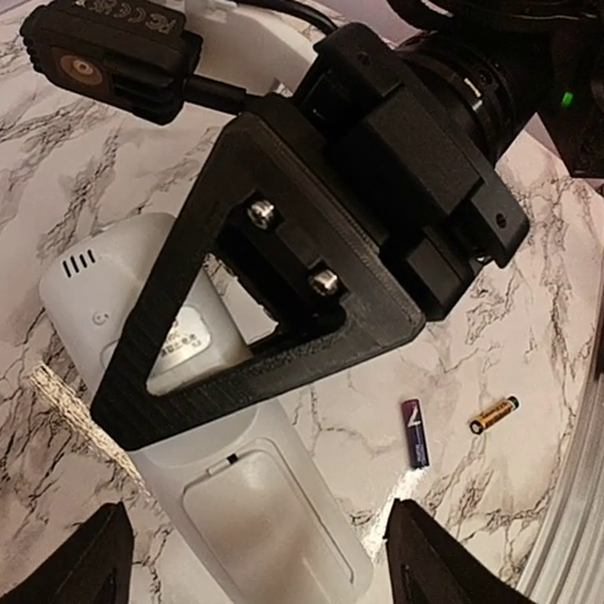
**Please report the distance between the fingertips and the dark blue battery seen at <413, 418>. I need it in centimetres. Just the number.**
18.9

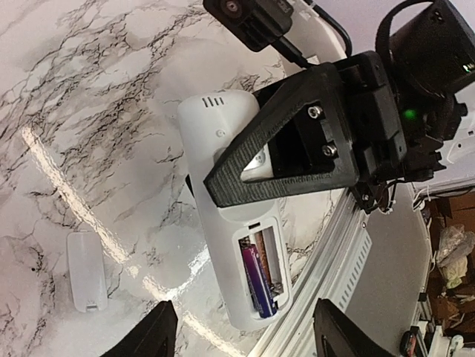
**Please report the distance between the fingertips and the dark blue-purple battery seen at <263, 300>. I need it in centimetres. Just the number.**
3.7

